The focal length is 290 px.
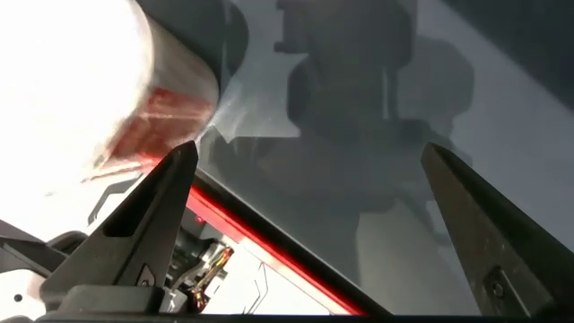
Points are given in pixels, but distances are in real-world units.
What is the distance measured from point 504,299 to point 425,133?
0.09 m

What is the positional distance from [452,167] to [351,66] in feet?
0.22

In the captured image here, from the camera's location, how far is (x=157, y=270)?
0.293ft

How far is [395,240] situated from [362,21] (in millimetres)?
109

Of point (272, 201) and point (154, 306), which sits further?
point (272, 201)

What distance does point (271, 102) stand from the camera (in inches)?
5.71

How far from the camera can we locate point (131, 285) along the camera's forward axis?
73mm

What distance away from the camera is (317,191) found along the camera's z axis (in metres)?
0.15

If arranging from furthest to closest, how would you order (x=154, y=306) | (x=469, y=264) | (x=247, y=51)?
(x=247, y=51), (x=469, y=264), (x=154, y=306)

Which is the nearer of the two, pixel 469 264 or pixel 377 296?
pixel 469 264

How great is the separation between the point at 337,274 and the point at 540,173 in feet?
0.37

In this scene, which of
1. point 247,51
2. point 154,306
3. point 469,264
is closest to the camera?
point 154,306

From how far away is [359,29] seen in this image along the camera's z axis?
142mm

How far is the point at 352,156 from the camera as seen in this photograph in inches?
5.79

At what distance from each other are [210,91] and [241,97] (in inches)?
0.68

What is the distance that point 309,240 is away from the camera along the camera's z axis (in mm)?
151

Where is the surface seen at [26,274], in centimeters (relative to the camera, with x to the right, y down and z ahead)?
(-24.5, 10.5, 27.9)

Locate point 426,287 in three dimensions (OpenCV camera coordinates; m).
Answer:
(0.071, 0.064, 0.153)

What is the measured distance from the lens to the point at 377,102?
145 millimetres

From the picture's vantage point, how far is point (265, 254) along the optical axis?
0.513 feet

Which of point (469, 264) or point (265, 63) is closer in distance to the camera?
point (469, 264)

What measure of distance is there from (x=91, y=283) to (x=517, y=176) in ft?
0.59

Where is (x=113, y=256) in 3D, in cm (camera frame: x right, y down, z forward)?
(-4.3, 2.3, 7.3)
